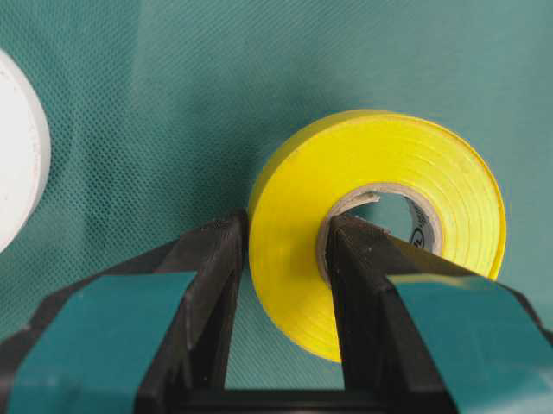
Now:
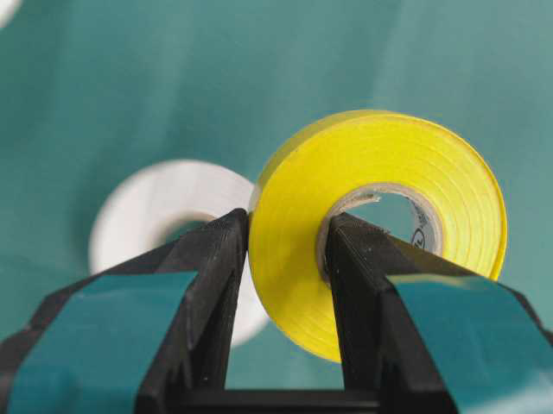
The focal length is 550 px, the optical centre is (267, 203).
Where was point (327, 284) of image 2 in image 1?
moved
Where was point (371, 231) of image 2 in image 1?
on the gripper
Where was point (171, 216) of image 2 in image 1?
out of view
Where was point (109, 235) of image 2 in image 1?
out of view
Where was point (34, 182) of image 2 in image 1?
out of view
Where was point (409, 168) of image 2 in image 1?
moved
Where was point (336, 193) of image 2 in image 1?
moved
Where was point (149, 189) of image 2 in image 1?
out of view
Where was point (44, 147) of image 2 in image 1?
out of view
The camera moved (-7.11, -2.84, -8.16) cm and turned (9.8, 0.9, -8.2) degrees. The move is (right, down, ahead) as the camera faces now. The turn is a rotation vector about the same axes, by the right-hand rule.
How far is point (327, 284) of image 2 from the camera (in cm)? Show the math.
Same point in image 1: it moved, so can't triangulate
Depth ≈ 14.1 cm
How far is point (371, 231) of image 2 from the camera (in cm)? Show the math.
Same point in image 1: it moves with the camera, so can't triangulate
Depth ≈ 11.5 cm
